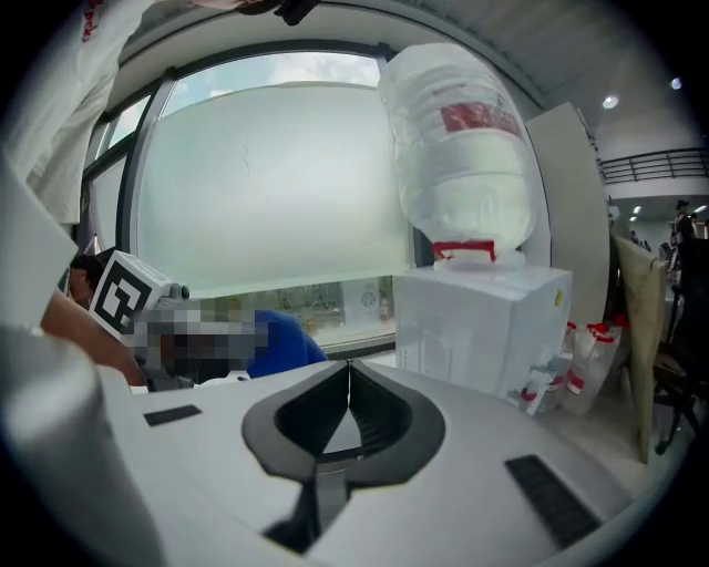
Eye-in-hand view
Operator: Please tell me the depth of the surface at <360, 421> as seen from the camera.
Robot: about 89 mm
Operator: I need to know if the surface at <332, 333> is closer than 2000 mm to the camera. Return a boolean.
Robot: true
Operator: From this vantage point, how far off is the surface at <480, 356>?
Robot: about 159 mm
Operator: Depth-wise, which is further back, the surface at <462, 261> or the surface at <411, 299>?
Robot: the surface at <411, 299>
